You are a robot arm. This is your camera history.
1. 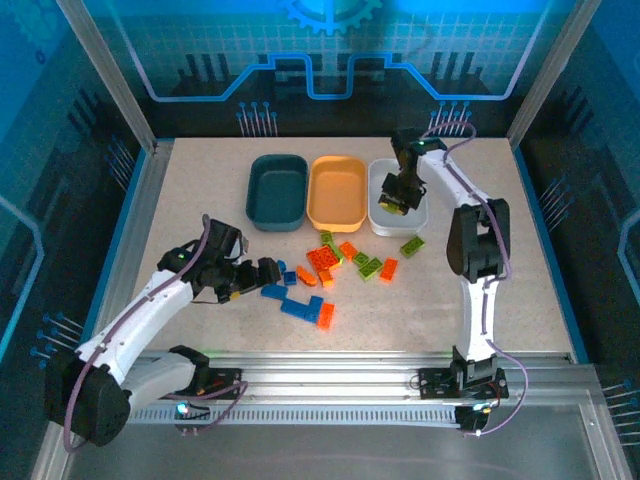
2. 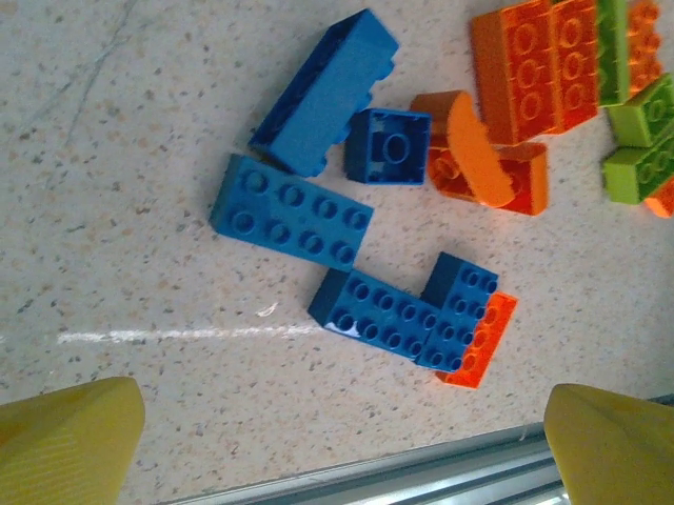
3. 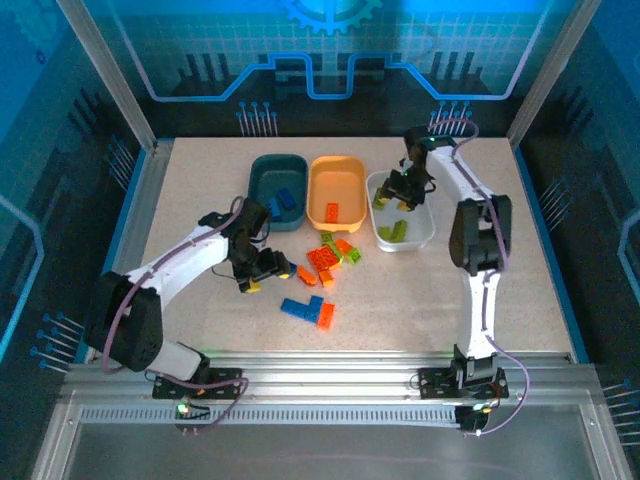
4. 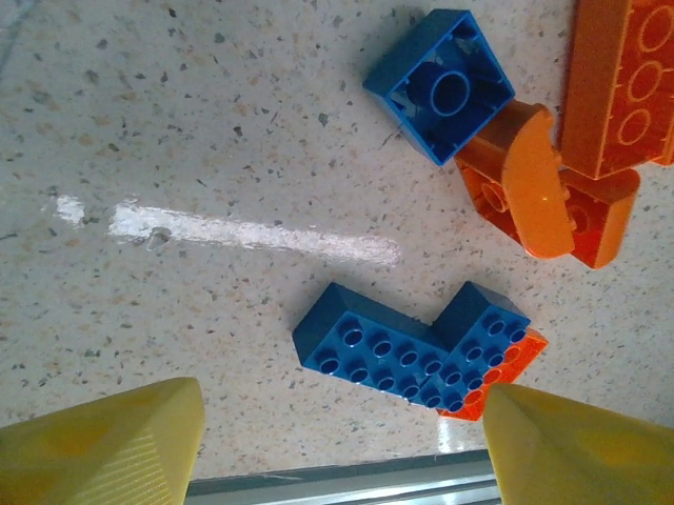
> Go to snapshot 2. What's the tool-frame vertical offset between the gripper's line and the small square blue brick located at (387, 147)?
3.0 centimeters up.
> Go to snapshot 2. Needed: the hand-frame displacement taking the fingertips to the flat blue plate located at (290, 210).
2.2 centimeters to the left, 1.1 centimeters up and 9.0 centimeters forward.
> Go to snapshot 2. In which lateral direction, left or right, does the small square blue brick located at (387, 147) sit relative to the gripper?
Right.
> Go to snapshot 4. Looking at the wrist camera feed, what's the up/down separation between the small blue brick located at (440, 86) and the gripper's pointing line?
6.1 centimeters up.
